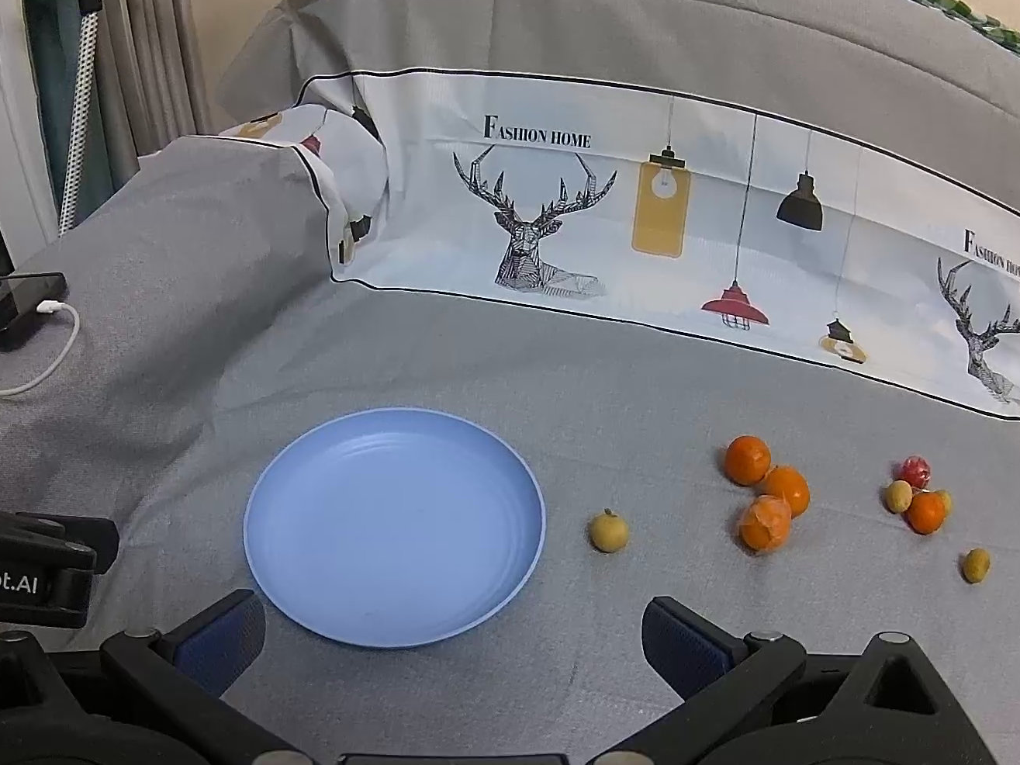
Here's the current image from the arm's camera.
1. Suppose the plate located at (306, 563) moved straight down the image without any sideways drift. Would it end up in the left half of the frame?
yes
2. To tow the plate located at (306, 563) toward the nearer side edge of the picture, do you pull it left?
yes
